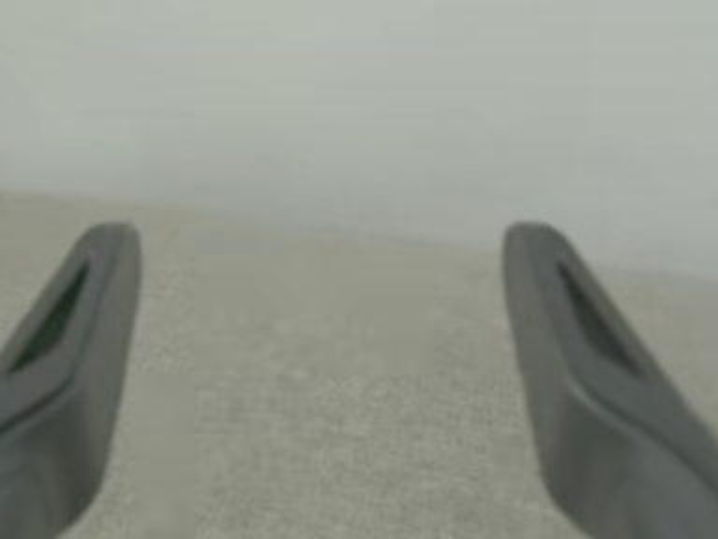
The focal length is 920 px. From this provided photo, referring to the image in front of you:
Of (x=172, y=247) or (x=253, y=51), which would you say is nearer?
(x=172, y=247)

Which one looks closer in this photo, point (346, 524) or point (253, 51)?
point (346, 524)

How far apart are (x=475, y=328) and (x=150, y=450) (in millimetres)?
136

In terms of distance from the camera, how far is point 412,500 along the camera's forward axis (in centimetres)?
28.5

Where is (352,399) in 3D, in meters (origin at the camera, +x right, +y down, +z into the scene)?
(-0.003, 0.045, 0.325)

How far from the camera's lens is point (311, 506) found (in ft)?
0.929

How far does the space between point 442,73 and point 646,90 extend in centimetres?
12.1

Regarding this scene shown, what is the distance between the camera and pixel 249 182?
0.633 metres

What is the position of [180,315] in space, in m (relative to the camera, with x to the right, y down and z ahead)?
(-0.073, 0.018, 0.369)

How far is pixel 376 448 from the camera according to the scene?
0.305 m

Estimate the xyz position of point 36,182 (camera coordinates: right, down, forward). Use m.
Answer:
(-0.244, -0.066, 0.676)

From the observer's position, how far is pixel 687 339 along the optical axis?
1.193ft

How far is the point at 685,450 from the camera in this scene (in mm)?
78

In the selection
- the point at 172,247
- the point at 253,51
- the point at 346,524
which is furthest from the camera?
the point at 253,51

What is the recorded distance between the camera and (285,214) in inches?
25.13

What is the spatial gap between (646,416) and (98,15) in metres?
0.582

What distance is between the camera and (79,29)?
0.604 meters

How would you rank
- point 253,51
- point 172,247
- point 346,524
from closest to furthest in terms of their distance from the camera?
point 346,524 → point 172,247 → point 253,51

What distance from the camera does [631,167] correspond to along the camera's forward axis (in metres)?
0.567

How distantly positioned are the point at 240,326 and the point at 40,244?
122 millimetres

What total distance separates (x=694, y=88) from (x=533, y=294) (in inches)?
19.10

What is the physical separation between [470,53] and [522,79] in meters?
0.036
